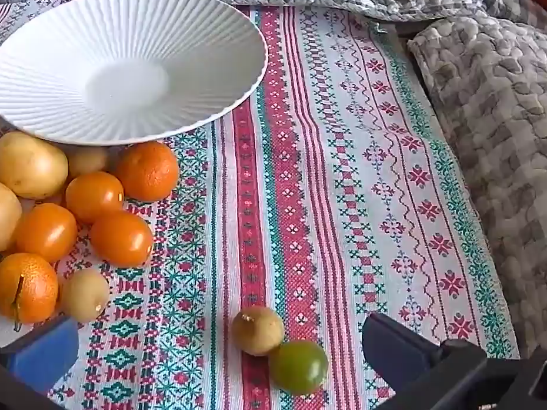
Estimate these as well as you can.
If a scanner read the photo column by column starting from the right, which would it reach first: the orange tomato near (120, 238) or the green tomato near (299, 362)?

The green tomato

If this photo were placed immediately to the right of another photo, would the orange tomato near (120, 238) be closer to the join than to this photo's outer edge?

Yes

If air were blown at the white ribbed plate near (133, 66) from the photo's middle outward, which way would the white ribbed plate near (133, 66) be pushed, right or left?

Left

